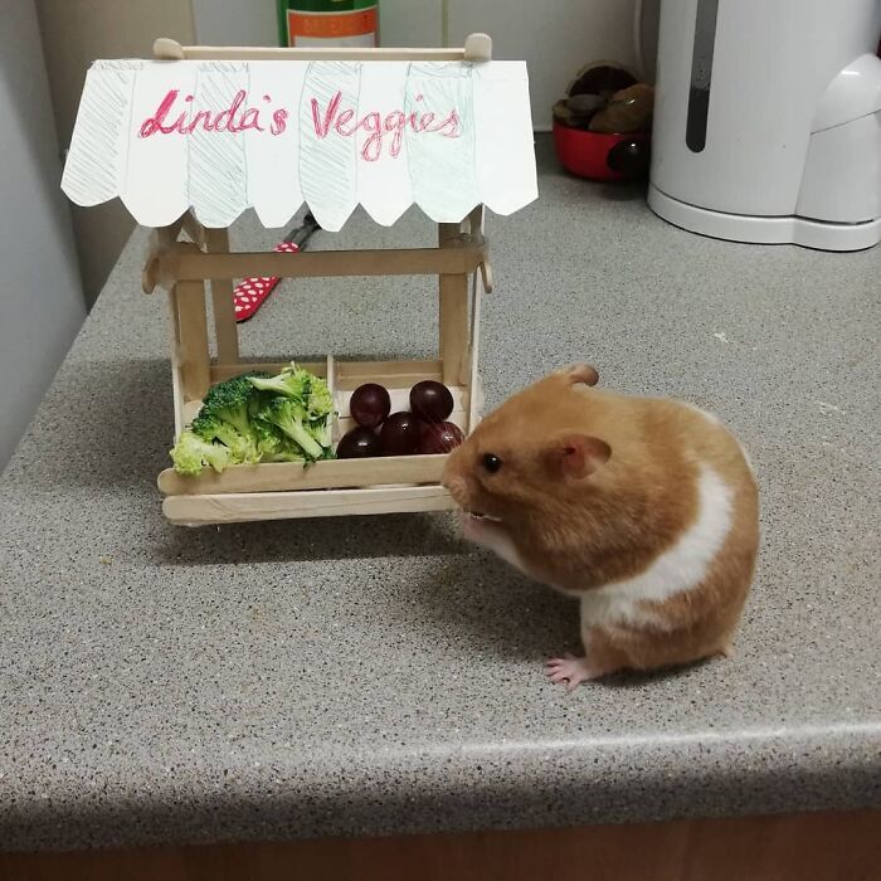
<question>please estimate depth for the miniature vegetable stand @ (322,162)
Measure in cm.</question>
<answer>45.7</answer>
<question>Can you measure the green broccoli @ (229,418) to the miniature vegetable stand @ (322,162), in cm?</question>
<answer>9.2</answer>
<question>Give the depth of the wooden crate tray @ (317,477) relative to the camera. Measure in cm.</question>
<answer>47.4</answer>
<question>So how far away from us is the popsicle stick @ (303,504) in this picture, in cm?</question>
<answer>47.0</answer>
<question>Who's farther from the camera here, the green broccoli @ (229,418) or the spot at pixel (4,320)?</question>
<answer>spot at pixel (4,320)</answer>
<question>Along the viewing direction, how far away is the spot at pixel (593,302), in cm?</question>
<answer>66.6</answer>
